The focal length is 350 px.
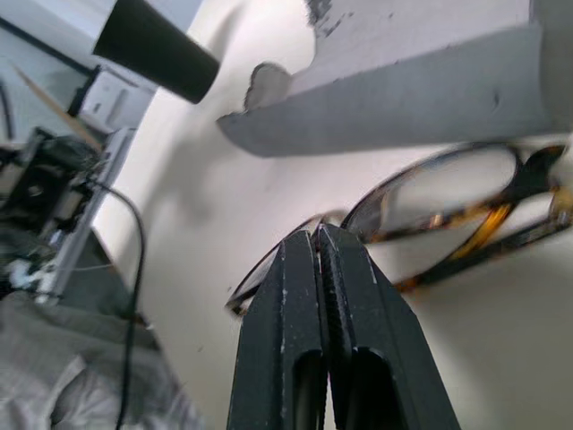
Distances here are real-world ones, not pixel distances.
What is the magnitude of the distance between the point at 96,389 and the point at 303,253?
0.863m

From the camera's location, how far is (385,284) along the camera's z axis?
0.231ft

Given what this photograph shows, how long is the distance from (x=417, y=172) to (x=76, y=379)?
0.871 metres

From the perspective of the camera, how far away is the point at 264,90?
200 mm

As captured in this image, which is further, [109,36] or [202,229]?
[109,36]

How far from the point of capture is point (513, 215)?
0.093m

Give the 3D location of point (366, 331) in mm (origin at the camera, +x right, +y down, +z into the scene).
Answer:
(14, 20, 61)

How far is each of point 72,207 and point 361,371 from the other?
0.236 meters

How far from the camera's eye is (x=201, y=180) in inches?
11.16

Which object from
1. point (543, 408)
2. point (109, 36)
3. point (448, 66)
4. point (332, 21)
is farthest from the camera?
point (109, 36)

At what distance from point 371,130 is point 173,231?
202mm

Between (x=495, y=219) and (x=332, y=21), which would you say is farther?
(x=332, y=21)

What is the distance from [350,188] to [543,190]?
0.229ft

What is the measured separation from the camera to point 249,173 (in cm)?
22.4

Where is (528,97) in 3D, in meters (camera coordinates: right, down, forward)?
(0.065, -0.032, 0.094)

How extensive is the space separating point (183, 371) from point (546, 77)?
0.676 ft

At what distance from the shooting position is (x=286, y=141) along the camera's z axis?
0.183 m

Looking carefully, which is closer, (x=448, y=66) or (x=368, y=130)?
(x=448, y=66)

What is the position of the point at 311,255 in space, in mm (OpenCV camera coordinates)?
(6, 9, 79)

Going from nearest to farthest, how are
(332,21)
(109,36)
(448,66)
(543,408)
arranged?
(543,408) < (448,66) < (332,21) < (109,36)

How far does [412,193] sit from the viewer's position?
4.80 inches

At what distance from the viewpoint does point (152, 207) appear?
369mm

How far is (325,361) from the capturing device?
2.38 inches
